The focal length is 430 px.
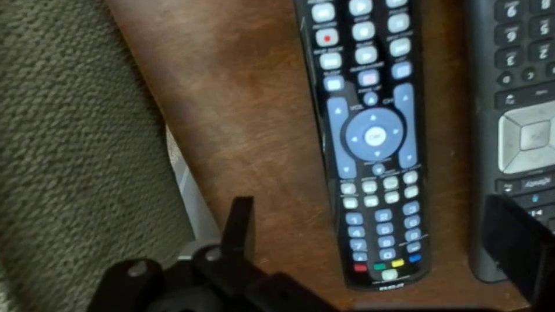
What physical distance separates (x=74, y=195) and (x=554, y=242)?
15.5 centimetres

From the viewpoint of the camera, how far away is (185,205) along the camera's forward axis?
0.238 meters

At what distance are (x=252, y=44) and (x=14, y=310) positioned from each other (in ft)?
0.434

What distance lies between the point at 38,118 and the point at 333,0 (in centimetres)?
11.1

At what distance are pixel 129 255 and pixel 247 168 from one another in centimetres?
7.5

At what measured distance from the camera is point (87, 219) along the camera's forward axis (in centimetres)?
15.4

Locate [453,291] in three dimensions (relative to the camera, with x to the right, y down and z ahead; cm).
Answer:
(11.3, 8.7, 27.2)

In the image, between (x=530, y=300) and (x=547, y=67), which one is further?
(x=547, y=67)

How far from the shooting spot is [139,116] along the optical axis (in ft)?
0.665

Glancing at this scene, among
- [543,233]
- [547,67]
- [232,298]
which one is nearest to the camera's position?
[232,298]

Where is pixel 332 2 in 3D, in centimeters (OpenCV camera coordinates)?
(2.1, -5.7, 15.8)

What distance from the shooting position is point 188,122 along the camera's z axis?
8.30 inches

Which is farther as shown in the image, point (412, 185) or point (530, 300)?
point (412, 185)

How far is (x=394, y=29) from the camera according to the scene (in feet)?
0.533

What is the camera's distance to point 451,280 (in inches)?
10.51

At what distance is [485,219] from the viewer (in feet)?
0.517

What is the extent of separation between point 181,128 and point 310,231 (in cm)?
9.4

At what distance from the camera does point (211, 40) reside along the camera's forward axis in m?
0.191

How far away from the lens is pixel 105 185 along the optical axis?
166mm

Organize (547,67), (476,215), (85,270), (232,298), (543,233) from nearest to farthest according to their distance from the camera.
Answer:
(232,298) < (543,233) < (85,270) < (547,67) < (476,215)

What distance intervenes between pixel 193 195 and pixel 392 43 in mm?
133

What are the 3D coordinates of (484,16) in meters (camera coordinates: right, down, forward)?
(0.081, -0.055, 0.165)
